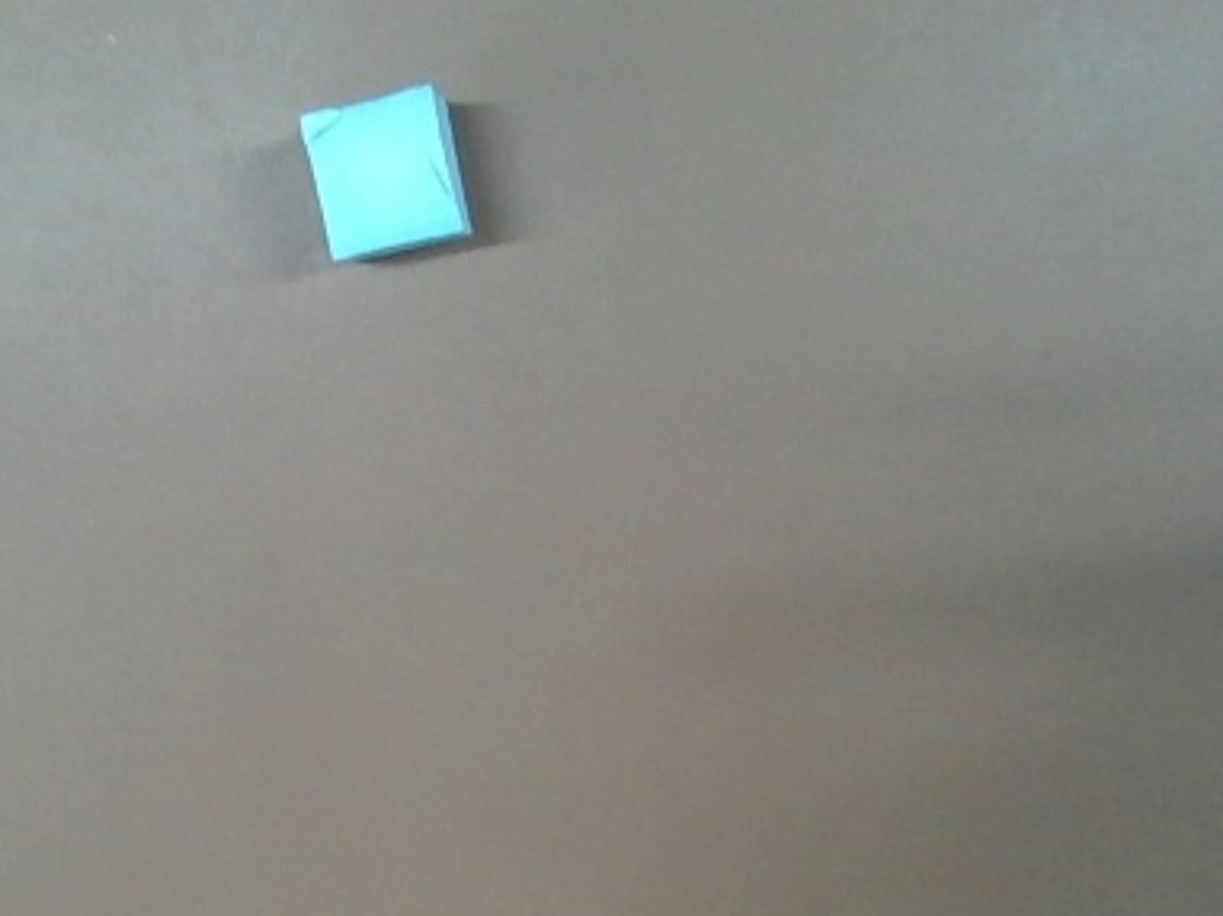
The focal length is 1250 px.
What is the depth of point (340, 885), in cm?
70.5
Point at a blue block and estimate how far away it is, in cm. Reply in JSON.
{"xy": [388, 184], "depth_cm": 53.4}
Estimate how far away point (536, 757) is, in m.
0.675
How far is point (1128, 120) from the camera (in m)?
0.563
